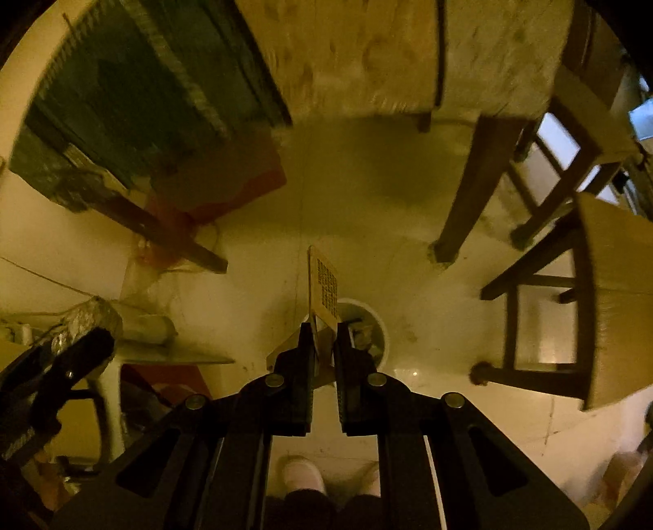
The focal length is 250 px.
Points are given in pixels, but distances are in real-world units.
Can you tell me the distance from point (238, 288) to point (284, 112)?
2.020 ft

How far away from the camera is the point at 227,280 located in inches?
29.55

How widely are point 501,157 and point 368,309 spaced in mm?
343

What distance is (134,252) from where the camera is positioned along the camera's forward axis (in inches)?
29.53

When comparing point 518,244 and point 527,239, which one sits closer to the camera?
point 527,239

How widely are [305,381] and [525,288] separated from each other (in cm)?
71.5

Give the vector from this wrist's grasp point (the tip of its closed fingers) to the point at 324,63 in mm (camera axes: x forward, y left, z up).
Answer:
(8, -3, 187)

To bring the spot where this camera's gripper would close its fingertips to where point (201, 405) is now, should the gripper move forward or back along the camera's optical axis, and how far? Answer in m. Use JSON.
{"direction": "back", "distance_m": 0.069}

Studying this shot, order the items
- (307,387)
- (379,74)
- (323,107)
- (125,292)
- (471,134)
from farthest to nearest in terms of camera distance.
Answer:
(125,292) → (471,134) → (323,107) → (379,74) → (307,387)

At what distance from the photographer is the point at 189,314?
0.752 meters

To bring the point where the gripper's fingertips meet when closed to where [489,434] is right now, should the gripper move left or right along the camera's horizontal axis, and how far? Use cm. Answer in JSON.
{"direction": "right", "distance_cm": 4.5}

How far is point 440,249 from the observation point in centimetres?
56.4

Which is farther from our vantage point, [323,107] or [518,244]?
[518,244]

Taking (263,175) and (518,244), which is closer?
(518,244)

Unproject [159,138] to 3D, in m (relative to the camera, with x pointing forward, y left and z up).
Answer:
(0.195, 0.166, 0.136)

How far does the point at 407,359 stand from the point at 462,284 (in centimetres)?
23.8

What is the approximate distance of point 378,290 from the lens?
0.626 metres

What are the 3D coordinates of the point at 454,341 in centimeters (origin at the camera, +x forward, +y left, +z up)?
(53.6, -33.5, -17.6)

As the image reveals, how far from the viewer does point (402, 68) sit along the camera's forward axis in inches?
5.27

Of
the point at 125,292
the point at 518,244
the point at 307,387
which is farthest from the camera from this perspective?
the point at 125,292

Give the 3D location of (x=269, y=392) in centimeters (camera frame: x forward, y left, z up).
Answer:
(7.0, 1.5, -3.8)

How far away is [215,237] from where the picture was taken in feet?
2.682

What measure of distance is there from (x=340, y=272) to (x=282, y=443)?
0.505 meters

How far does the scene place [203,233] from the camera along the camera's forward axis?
0.839 metres

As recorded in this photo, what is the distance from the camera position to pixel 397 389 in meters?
0.073

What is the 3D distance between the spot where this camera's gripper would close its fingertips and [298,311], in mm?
541

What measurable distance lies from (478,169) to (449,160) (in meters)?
0.512
